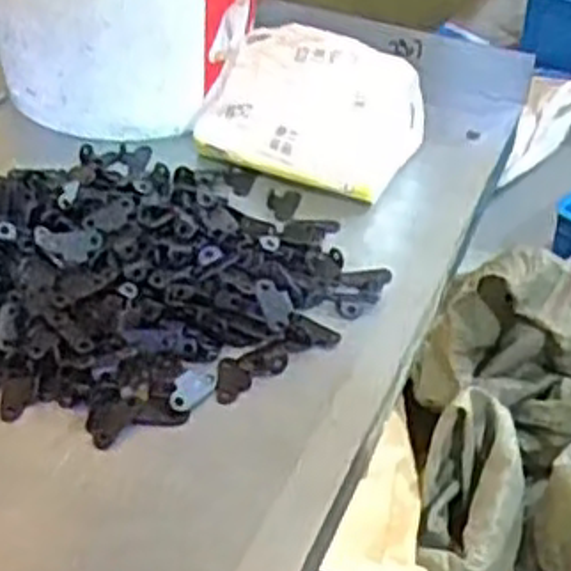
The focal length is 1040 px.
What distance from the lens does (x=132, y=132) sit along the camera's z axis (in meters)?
0.653

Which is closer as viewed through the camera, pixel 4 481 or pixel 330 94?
pixel 4 481

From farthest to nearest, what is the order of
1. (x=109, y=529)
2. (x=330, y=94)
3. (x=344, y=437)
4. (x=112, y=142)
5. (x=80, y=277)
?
(x=112, y=142), (x=330, y=94), (x=80, y=277), (x=344, y=437), (x=109, y=529)

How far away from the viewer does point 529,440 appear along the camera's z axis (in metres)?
1.481

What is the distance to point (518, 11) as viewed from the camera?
2.780 meters

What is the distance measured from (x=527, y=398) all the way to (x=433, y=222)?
904 millimetres

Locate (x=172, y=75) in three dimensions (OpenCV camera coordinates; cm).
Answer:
(-6.9, -12.9, 63.8)

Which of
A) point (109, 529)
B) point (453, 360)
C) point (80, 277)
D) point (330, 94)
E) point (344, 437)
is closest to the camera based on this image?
point (109, 529)

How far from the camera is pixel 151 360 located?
19.76 inches

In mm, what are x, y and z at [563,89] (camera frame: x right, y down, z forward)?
(592, -418, 2177)

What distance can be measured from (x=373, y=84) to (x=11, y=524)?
0.304m

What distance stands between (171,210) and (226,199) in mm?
45

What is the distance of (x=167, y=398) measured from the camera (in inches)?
19.11

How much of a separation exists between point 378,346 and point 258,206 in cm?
12.7

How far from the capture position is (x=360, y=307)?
0.542 m

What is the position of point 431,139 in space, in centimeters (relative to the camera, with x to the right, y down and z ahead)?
(9.8, -9.8, 68.9)

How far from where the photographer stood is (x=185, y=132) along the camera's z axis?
2.110ft

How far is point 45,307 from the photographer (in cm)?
51.3

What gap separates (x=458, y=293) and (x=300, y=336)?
3.149 feet

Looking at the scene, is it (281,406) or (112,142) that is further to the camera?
(112,142)

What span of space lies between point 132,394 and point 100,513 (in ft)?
0.206

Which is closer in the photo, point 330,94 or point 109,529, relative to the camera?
point 109,529

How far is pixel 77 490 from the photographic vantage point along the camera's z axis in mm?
450
